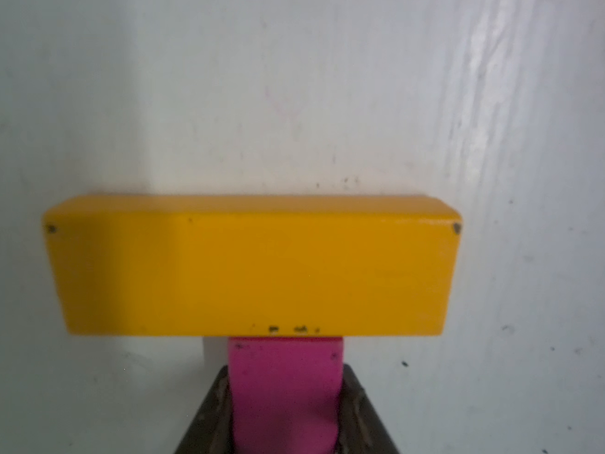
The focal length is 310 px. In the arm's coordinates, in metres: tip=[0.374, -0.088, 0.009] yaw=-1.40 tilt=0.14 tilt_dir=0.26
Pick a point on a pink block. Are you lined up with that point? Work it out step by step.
Pink block: at (284, 414)
Going straight down, the gripper lands at: (288, 379)
Offset right in the image ≈ -0.001 m
Offset up in the image ≈ 0.004 m
Image right, in the arm's axes = (cos(yaw), sin(yaw)) = (cos(-1.40), sin(-1.40)) = (0.170, -0.985)
Image up, in the arm's axes = (-sin(yaw), cos(yaw)) = (0.985, 0.170)
Move = offset right × image right + offset up × image up = -0.001 × (0.170, -0.985) + 0.004 × (0.985, 0.170) = (0.004, 0.002) m
New position = tip + move = (0.374, -0.088) + (0.004, 0.002) = (0.378, -0.086) m
Distance to move = √(0.004² + 0.002²) = 0.004 m
Lined up (within 0.02 m)? 0.004 < 0.02, so yes
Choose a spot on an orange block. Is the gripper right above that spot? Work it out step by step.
Orange block: at (253, 266)
Going straight down, the gripper lands at: (288, 379)
Offset right in the image ≈ -0.008 m
Offset up in the image ≈ 0.044 m
Image right, in the arm's axes = (cos(yaw), sin(yaw)) = (cos(-1.40), sin(-1.40)) = (0.170, -0.985)
Image up, in the arm's axes = (-sin(yaw), cos(yaw)) = (0.985, 0.170)
Move = offset right × image right + offset up × image up = -0.008 × (0.170, -0.985) + 0.044 × (0.985, 0.170) = (0.042, 0.015) m
New position = tip + move = (0.374, -0.088) + (0.042, 0.015) = (0.416, -0.073) m
Distance to move = √(0.042² + 0.015²) = 0.045 m
Lined up (within 0.02 m)? 0.045 ≥ 0.02, so no
